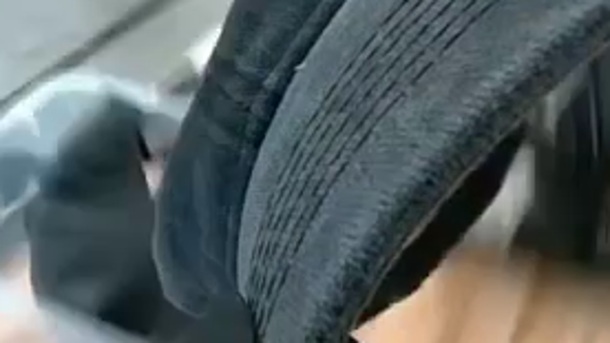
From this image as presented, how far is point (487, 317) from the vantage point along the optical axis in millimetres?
606

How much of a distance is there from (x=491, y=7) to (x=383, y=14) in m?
0.01

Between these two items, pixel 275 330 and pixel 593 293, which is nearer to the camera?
pixel 275 330

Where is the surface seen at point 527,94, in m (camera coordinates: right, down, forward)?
(0.023, -0.008, 0.078)

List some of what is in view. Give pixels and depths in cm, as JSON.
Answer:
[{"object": "stitched brim", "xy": [443, 21], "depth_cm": 8.8}]

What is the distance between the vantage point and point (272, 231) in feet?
0.31

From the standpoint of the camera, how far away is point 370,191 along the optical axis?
0.08 m

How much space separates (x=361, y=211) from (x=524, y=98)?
2.1 cm

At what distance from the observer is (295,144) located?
9.8cm

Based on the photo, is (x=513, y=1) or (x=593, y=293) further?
(x=593, y=293)

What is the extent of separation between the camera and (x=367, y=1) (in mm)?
98

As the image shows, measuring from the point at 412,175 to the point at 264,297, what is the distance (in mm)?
26

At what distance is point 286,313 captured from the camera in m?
0.09

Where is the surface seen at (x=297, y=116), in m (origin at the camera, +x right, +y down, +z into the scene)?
(-0.001, -0.008, 0.100)

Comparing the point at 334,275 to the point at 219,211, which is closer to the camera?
the point at 334,275

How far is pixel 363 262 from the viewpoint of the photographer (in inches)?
3.16

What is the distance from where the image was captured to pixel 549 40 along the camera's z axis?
0.08 metres
